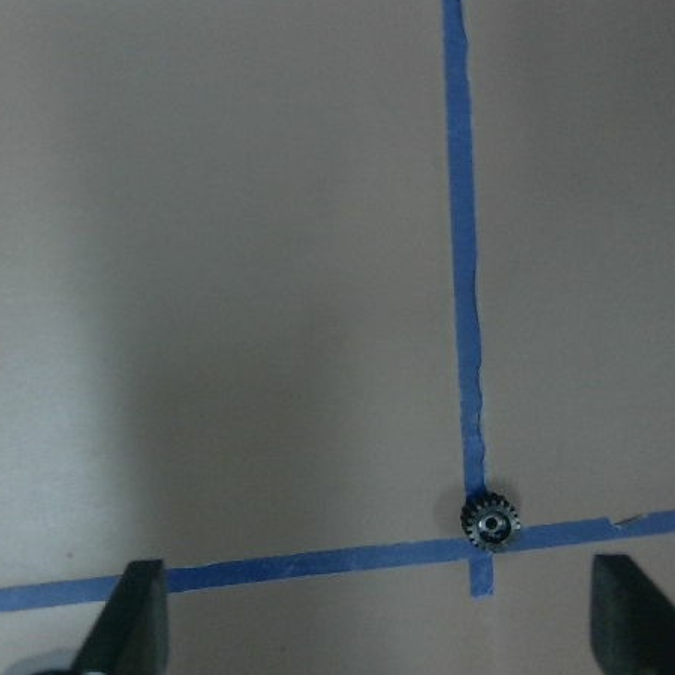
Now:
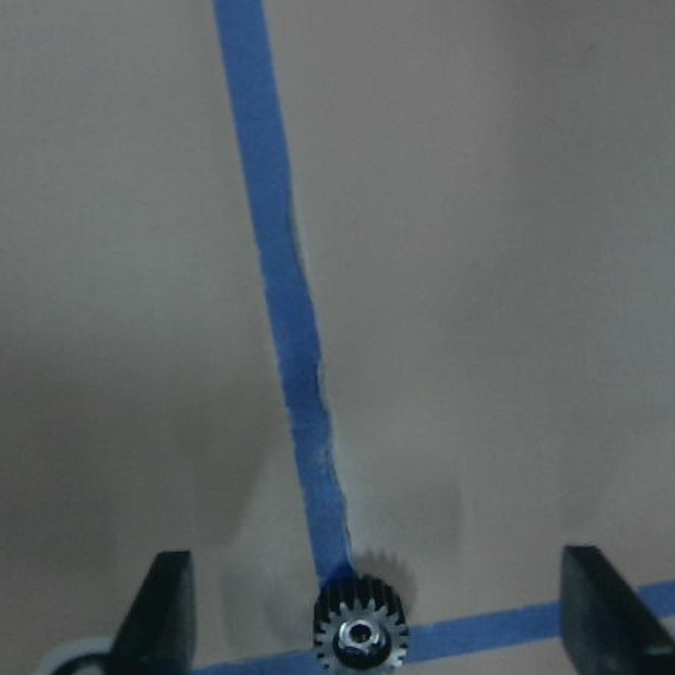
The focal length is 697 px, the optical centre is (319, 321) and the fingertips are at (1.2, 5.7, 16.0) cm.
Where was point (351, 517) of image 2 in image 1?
[487, 457]
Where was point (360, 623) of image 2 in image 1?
[491, 517]
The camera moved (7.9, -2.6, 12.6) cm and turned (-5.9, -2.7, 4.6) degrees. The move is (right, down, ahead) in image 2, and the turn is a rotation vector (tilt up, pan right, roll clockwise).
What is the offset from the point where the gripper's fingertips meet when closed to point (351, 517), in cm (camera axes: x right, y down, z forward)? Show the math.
Same point in image 1: (487, 457)
Lens distortion: small
With the camera's turn undone = (487, 457) rotated by (5.9, 2.7, -4.6) degrees = (527, 370)
Disparity in x = 527 − 351 = 176 px
Pixels from centre = 527 − 319 = 208 px
Depth = (focal length × move right − pixels from centre × move ahead) / disparity = (697 × 7.9 − 208 × 12.6) / 176 = (5506.3 − 2620.8) / 176 = 2885.5 / 176 = 16.4 cm
Right of the camera = (x − centre x) × depth / focal length = (351 − 319) × 16.4 / 697 = 0.8 cm
Down from the camera = (y − centre y) × depth / focal length = (517 − 321) × 16.4 / 697 = 4.6 cm
Offset = (right, down, depth) − fingertips = (0.8, 4.6, 16.4) − (1.2, 5.7, 16.0) = (-0.4, -1.1, 0.4) cm
If I closed now, would that point be between the fingertips? maybe
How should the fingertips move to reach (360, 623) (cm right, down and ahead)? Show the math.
Same point in image 1: (491, 517)
Lens distortion: small
With the camera's turn undone = (491, 517) rotated by (5.9, 2.7, -4.6) degrees = (534, 428)
Disparity in y = 428 − 623 = -195 px
Pixels from centre = 428 − 321 = 107 px
Depth = (focal length × move down − pixels from centre × move ahead) / disparity = (697 × (-2.6) − 107 × 12.6) / (-195) = (-1812.2 − 1348.2) / (-195) = -3160.4 / (-195) = 16.2 cm
Right of the camera = (x − centre x) × depth / focal length = (360 − 319) × 16.2 / 697 = 1.0 cm
Down from the camera = (y − centre y) × depth / focal length = (623 − 321) × 16.2 / 697 = 7.0 cm
Offset = (right, down, depth) − fingertips = (1.0, 7.0, 16.2) − (1.2, 5.7, 16.0) = (-0.2, 1.3, 0.2) cm
If I closed now, would that point be between the fingertips? maybe
